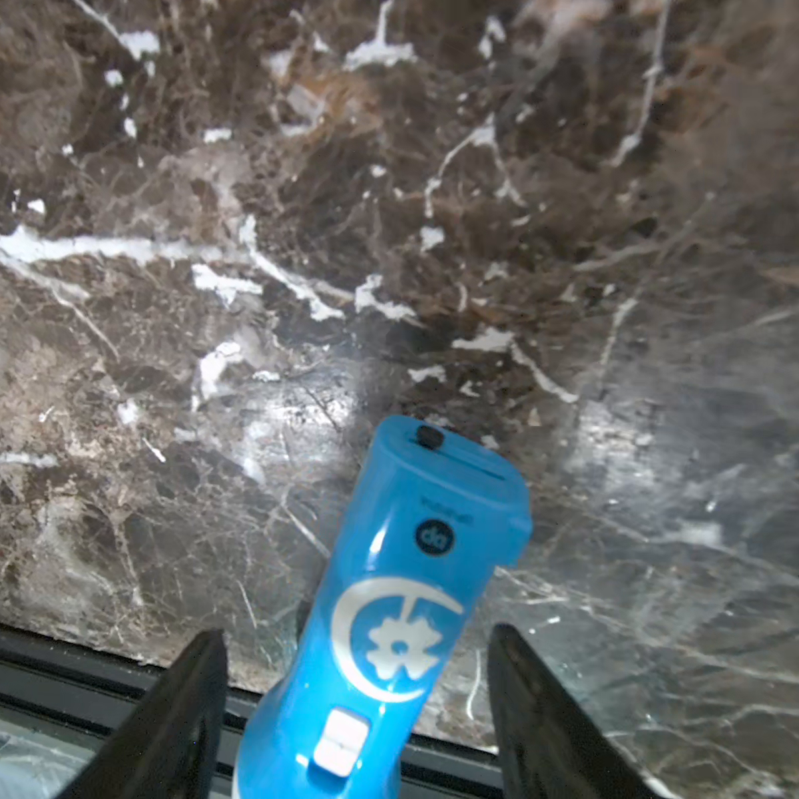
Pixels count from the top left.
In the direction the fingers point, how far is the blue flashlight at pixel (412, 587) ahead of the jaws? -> 0.5 cm
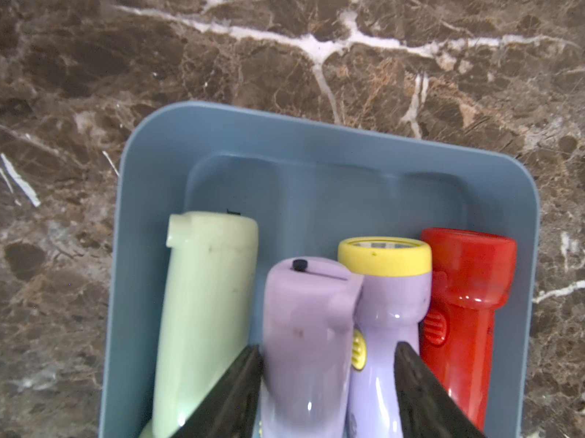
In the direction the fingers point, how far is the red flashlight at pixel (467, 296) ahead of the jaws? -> 2.8 cm
